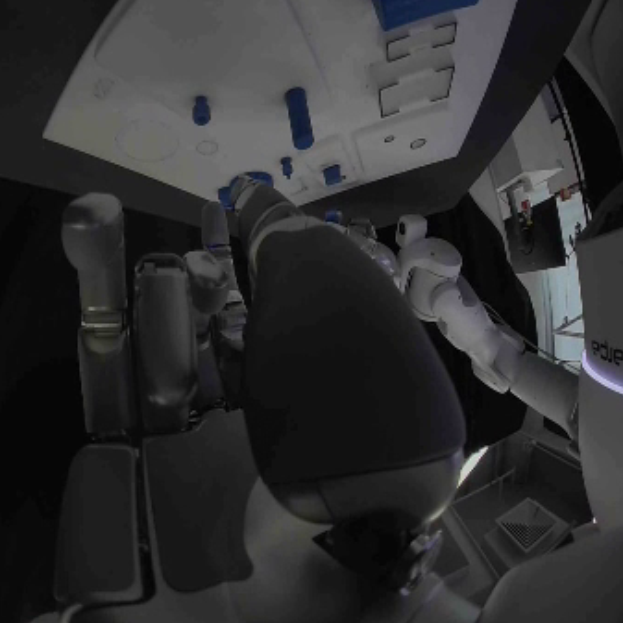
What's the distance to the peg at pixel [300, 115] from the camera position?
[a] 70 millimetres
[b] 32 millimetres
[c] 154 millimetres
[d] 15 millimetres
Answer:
[c] 154 millimetres
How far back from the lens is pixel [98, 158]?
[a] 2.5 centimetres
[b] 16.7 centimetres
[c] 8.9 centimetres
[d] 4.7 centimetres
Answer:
[b] 16.7 centimetres
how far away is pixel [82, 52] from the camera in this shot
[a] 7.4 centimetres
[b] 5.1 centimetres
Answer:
[a] 7.4 centimetres
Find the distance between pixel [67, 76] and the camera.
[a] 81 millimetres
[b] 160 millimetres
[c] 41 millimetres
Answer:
[a] 81 millimetres
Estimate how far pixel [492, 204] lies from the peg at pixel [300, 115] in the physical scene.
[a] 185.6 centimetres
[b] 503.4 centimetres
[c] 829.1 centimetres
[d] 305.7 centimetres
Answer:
[a] 185.6 centimetres
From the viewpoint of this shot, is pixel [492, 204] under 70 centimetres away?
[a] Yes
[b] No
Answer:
[b] No
